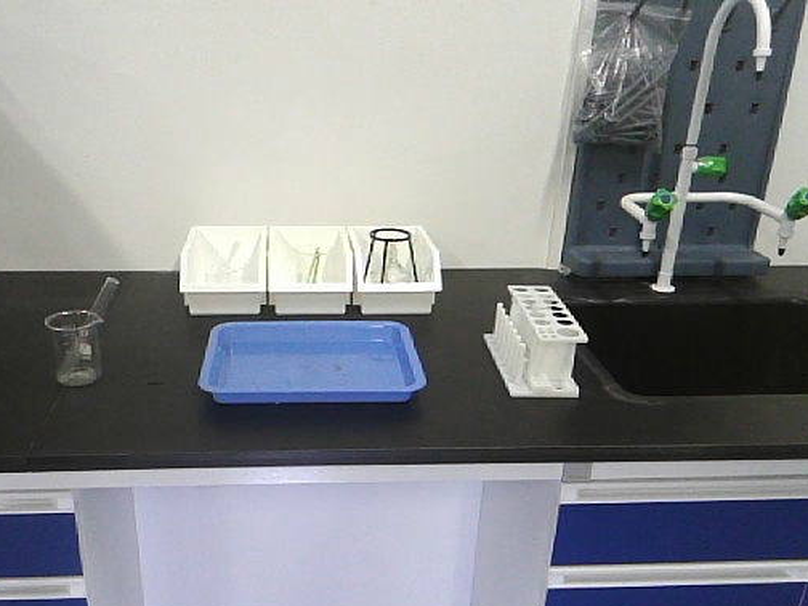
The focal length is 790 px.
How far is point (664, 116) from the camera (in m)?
1.542
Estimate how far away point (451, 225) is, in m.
1.659
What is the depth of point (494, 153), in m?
1.604
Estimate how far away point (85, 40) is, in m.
1.512
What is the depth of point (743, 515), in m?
1.113
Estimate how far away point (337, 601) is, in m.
1.606
